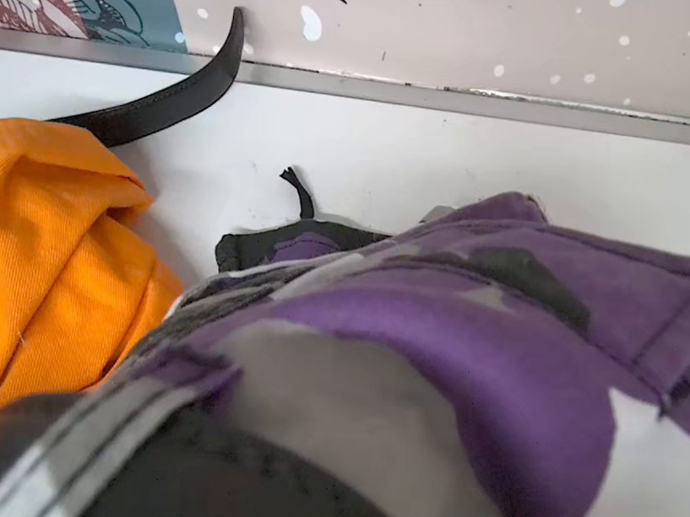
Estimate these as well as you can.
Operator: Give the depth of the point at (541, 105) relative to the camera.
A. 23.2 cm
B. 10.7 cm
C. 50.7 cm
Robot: C
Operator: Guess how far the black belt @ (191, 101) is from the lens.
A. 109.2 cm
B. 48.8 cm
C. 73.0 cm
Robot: B
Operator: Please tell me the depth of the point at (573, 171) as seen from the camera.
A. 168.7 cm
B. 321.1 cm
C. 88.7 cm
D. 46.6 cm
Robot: D
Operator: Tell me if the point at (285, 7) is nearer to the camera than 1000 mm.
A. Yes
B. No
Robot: A
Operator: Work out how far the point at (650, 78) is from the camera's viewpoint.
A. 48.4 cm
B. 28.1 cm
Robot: A
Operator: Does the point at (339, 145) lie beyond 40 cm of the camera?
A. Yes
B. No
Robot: A
